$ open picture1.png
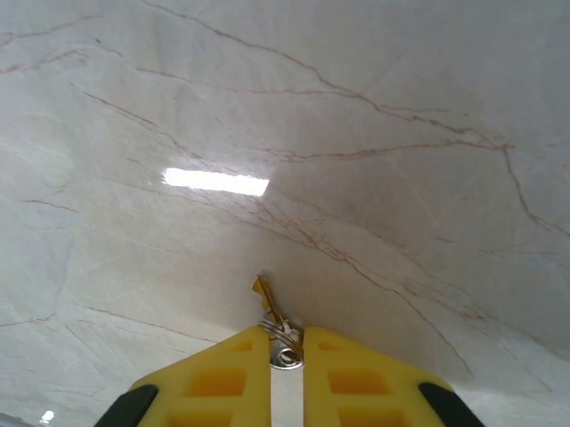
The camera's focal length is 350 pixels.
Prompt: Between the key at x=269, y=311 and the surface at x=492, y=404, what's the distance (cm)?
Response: 6.2 cm

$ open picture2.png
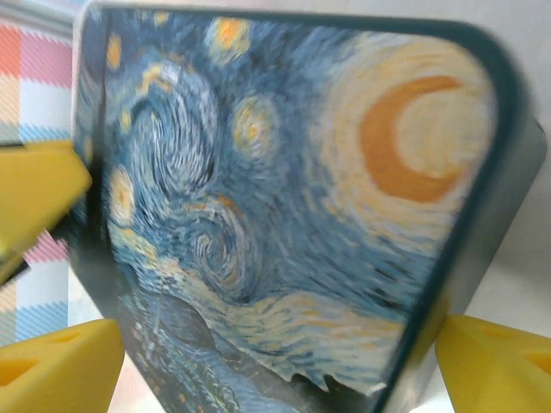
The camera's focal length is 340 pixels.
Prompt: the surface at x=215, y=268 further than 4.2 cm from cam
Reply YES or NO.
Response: YES

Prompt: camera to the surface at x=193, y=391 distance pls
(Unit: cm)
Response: 10.9 cm

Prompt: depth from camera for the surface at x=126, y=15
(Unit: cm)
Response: 12.0 cm

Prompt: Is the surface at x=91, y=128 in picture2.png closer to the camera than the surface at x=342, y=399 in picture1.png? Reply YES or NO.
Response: NO

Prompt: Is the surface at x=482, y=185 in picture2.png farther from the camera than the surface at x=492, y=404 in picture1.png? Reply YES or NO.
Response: NO

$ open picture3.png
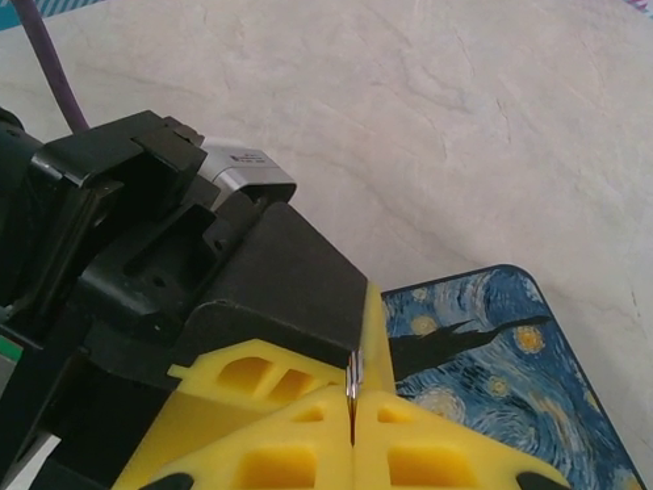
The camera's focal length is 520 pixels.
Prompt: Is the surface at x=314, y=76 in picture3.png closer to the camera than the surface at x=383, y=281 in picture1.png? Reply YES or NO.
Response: NO

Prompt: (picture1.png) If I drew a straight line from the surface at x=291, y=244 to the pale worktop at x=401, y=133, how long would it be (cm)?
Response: 3.4 cm

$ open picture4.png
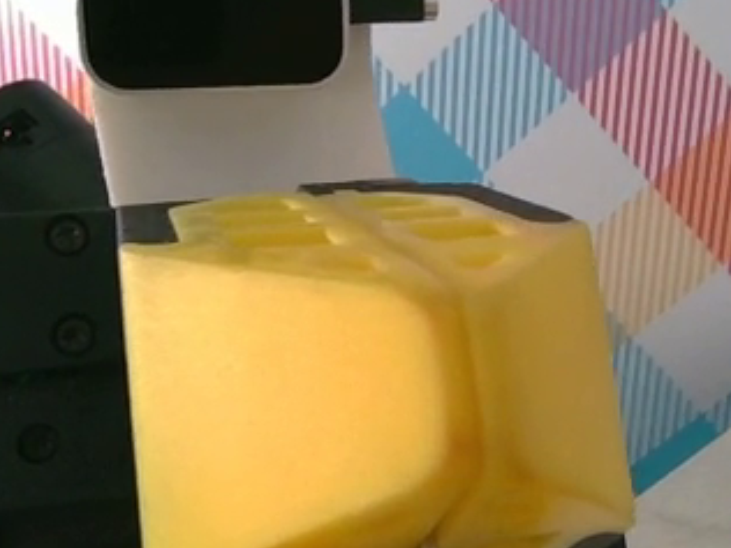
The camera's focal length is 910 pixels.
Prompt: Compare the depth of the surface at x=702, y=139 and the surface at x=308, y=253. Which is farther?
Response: The surface at x=702, y=139

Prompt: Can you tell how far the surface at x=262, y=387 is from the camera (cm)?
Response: 7.9 cm

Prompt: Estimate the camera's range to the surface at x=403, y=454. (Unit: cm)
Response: 7.0 cm

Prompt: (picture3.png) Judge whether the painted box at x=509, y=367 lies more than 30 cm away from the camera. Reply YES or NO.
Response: NO

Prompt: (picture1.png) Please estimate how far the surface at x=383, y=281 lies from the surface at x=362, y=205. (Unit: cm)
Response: 2.0 cm

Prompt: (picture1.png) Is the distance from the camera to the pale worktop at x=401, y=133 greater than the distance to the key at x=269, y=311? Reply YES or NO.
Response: NO

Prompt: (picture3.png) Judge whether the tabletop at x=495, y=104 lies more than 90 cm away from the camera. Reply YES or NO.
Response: NO

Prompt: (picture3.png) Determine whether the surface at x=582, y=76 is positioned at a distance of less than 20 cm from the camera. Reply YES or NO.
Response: NO

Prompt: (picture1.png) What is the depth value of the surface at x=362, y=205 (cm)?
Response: 7.2 cm

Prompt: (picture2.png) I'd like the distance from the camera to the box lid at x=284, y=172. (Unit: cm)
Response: 7.3 cm

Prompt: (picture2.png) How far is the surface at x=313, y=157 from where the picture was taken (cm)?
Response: 6.8 cm

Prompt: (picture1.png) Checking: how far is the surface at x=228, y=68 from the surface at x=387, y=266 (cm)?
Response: 5.3 cm

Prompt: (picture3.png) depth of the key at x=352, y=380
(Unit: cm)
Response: 10.6 cm

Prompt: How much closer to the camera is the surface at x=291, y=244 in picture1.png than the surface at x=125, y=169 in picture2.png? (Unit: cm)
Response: 4.6 cm

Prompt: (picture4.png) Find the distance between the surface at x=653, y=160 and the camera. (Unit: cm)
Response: 66.6 cm

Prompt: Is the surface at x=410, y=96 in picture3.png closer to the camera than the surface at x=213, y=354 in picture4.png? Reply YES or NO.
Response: NO

